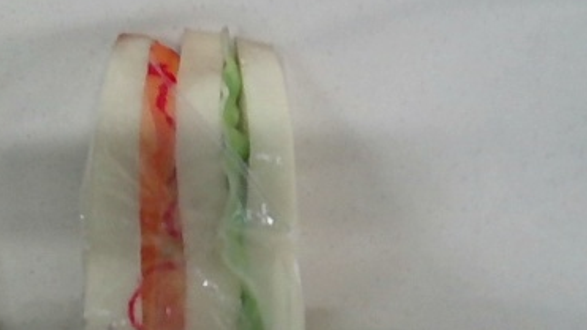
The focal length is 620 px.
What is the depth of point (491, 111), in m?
0.176
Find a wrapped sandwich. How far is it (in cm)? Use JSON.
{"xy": [192, 288], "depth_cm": 13.5}
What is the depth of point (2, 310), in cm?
20.1
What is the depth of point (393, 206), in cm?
18.4
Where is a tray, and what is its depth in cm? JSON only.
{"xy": [496, 5], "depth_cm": 17.0}
